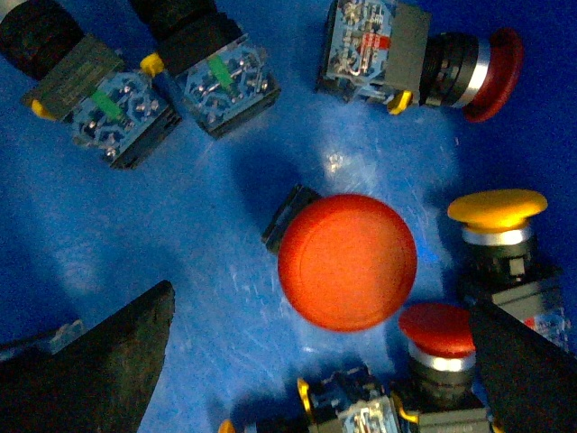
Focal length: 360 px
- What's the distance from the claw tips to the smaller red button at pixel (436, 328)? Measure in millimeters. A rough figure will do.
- Roughly 78 millimeters.
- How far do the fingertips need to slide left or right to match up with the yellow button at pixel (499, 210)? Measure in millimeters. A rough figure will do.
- 77 millimeters to the right.
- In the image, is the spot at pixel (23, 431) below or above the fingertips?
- Below.
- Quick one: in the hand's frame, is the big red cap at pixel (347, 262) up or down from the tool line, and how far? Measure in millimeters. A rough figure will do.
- 14 millimeters up.
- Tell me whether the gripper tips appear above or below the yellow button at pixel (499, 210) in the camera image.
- Below.
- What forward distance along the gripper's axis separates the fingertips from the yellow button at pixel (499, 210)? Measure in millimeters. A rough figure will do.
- Roughly 51 millimeters.
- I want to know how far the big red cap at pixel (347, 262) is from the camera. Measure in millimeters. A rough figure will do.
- Roughly 93 millimeters.
